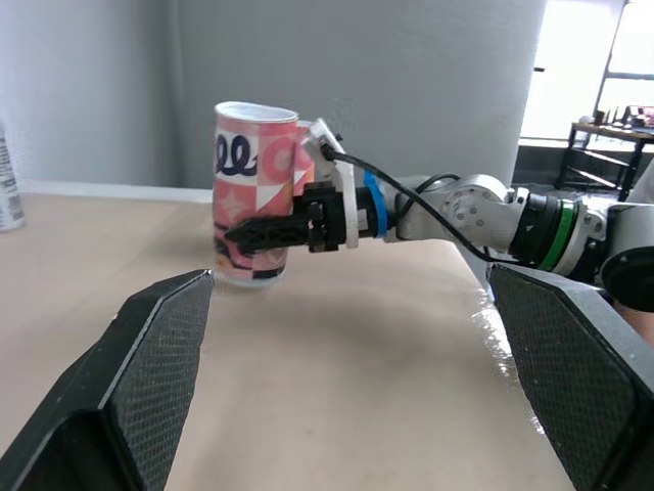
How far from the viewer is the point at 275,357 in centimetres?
30.3

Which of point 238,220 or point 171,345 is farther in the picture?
point 238,220

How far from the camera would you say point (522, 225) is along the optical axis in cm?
33.0

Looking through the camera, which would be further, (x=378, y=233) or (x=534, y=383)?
(x=378, y=233)

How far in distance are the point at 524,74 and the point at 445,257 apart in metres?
0.679

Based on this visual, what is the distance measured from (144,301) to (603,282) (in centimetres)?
34.3

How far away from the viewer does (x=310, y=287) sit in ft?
1.315

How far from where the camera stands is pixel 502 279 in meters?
0.091

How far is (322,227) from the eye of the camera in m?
0.361

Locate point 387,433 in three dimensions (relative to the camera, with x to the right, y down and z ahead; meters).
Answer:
(0.038, 0.114, 0.241)

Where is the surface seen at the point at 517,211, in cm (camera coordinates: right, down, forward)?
(15.9, -2.8, 33.0)

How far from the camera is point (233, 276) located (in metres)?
0.391

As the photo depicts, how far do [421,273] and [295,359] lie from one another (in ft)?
0.641

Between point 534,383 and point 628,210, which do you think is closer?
point 534,383

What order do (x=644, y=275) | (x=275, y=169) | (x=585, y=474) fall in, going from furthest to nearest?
1. (x=275, y=169)
2. (x=644, y=275)
3. (x=585, y=474)

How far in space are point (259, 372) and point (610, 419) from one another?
0.252m

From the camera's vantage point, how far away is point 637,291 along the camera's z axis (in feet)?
0.960

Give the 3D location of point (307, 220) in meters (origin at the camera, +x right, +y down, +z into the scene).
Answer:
(-0.017, -0.022, 0.362)

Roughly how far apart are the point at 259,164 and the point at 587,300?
32.2cm

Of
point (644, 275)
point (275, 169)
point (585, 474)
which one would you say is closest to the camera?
point (585, 474)

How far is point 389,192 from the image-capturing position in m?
0.368

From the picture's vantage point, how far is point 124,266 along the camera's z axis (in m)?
0.434

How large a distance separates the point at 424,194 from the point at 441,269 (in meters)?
0.131
